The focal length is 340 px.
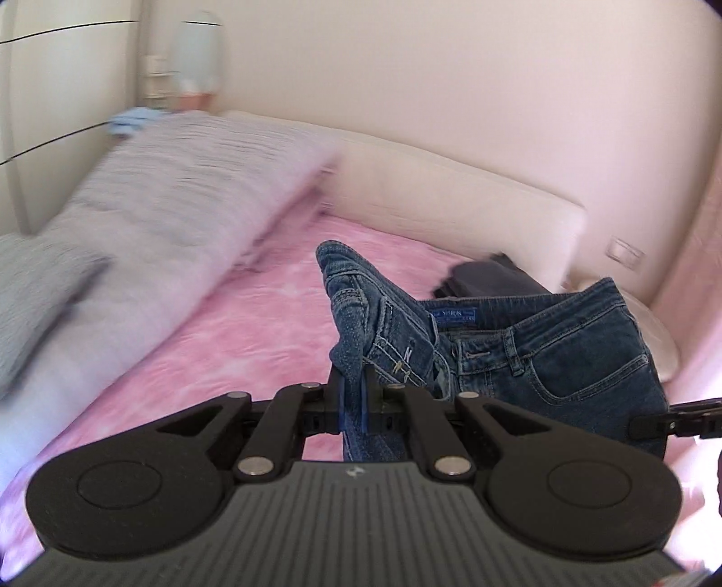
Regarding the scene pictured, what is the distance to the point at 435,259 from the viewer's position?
40.61 inches

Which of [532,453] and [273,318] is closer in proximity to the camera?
[532,453]

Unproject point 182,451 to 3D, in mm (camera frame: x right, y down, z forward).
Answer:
(-40, 34, 63)

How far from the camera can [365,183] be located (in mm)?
987

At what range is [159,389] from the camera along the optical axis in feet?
1.828

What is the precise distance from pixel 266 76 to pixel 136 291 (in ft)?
3.155

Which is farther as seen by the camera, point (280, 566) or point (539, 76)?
point (539, 76)

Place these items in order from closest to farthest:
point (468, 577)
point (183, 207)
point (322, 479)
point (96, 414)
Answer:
point (468, 577) < point (322, 479) < point (96, 414) < point (183, 207)

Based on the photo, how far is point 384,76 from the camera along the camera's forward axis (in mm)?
953

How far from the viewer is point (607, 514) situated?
1.60 inches

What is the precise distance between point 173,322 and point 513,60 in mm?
1211

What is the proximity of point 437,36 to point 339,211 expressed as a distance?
0.695 m

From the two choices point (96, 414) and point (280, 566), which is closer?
point (280, 566)

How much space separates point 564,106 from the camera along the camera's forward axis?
0.819m

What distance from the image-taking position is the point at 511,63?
0.806 meters

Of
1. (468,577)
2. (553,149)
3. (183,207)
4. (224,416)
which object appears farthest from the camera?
(553,149)

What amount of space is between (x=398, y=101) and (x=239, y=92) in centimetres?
64.9

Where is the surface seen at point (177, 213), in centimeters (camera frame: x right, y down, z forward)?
(-42.1, -19.9, 67.7)

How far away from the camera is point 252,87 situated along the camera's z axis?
108.6 centimetres

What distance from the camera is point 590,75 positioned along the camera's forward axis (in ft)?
2.360

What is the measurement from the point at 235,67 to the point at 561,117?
4.012ft

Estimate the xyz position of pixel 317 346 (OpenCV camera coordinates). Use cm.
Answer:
(-9.1, 9.6, 71.1)

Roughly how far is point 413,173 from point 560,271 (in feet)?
2.040
